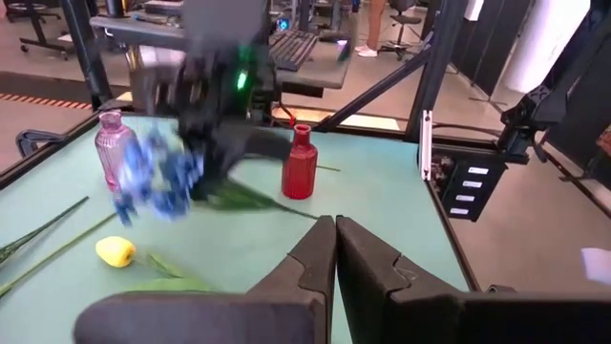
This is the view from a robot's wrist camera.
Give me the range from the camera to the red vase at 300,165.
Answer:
510 millimeters or so.
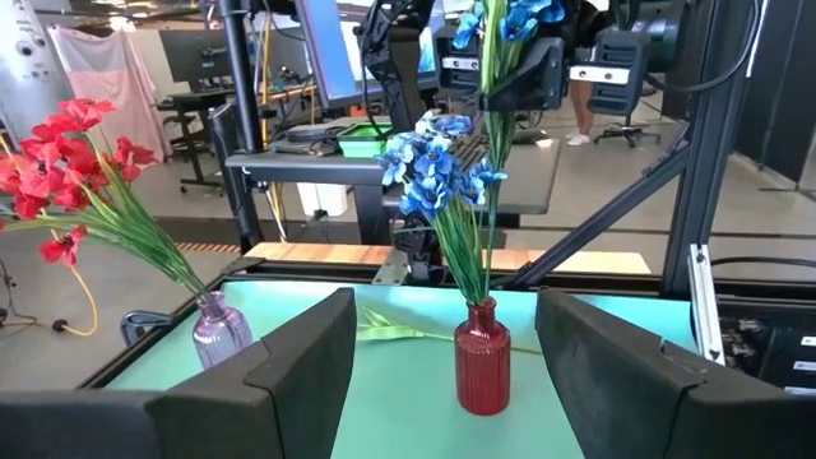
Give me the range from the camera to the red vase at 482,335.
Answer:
418 millimeters or so.
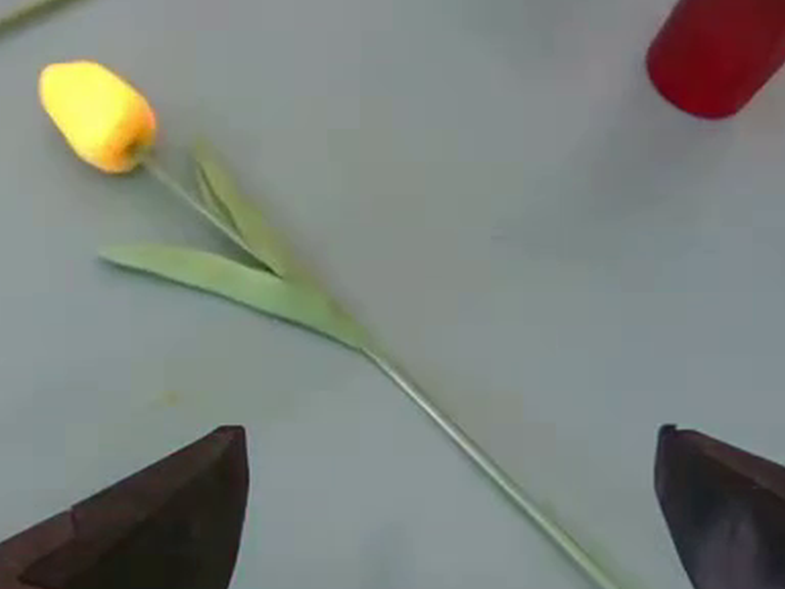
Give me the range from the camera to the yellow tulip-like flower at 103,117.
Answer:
248 millimeters or so.
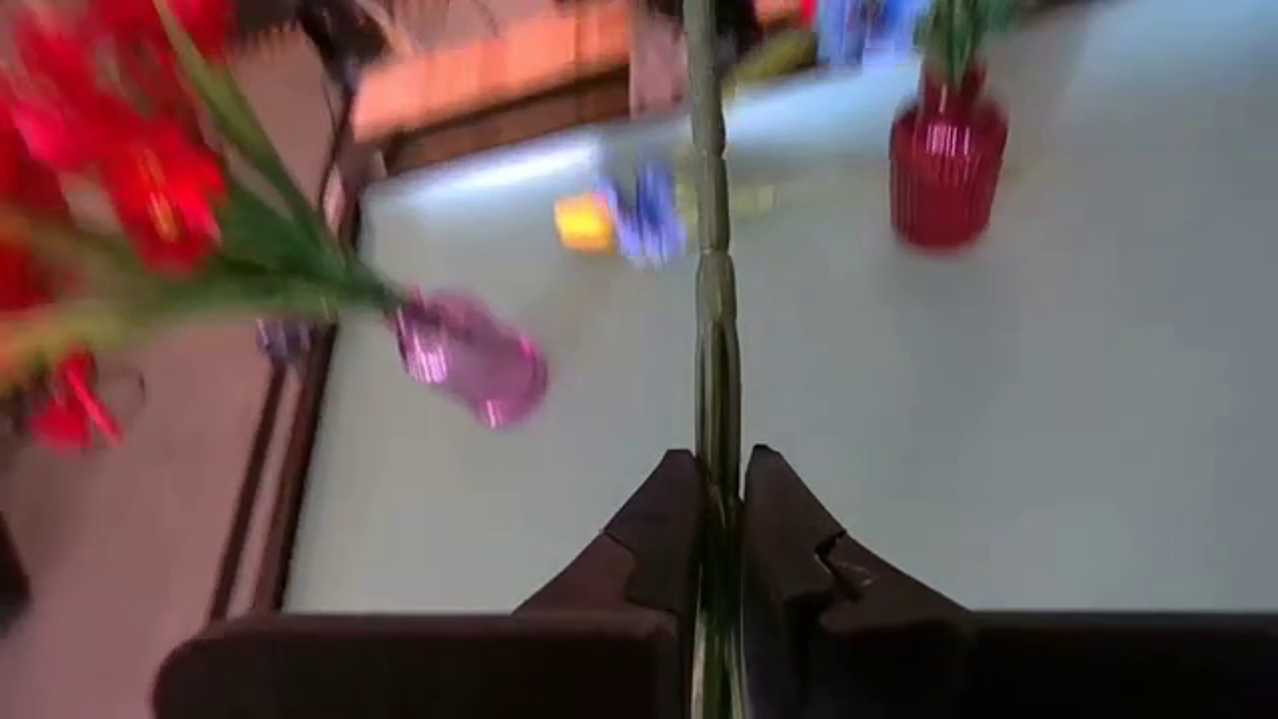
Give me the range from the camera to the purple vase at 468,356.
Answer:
410 millimeters or so.
